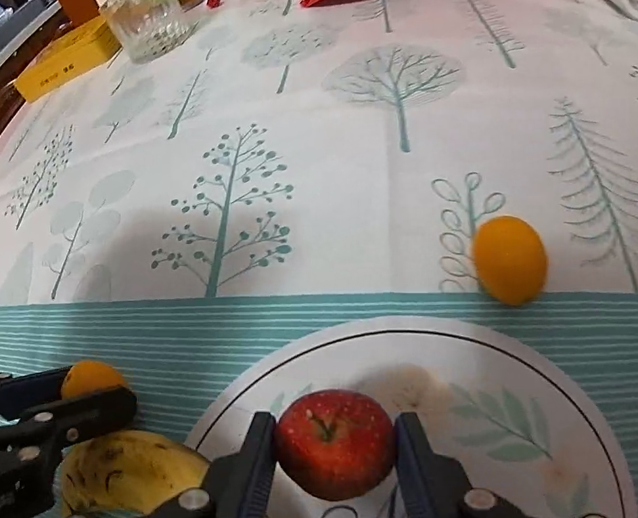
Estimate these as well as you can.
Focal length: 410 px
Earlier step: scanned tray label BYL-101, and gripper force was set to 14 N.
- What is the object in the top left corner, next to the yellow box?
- It is a clear glass container.
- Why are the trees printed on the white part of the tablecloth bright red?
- They aren't red; the printed trees are in muted green and grey tones.
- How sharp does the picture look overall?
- Slightly soft and grainy
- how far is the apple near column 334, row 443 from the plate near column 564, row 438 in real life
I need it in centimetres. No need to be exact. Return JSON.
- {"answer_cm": 10}
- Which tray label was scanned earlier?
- BYL-101
